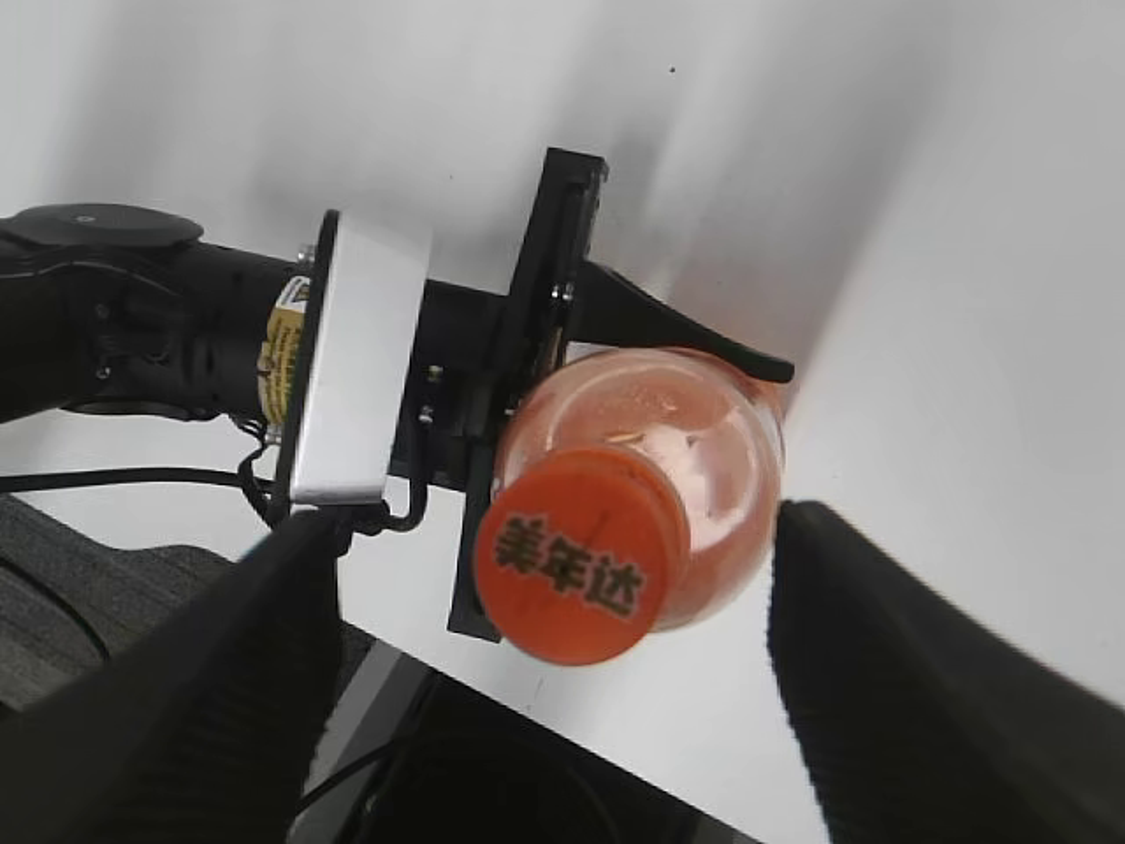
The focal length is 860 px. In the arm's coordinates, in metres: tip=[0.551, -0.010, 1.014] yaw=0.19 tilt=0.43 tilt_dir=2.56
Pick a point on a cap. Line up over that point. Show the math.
Cap: pixel (580, 563)
Spot straight below the gripper: (563, 564)
Offset right in the image: about 0.002 m
Offset up in the image: about 0.001 m
Image right, in the arm's axes = (cos(yaw), sin(yaw)) = (cos(0.19), sin(0.19)) = (0.982, 0.189)
Image up, in the arm's axes = (-sin(yaw), cos(yaw)) = (-0.189, 0.982)
Move = offset right * image right + offset up * image up = 0.002 * (0.982, 0.189) + 0.001 * (-0.189, 0.982) = (0.002, 0.001) m
New position = tip + move = (0.551, -0.010) + (0.002, 0.001) = (0.553, -0.009) m
Length of the move = sqrt(0.002^2 + 0.001^2) = 0.002 m
Lined up to begin with (within 0.02 m)? 0.002 < 0.02, so yes
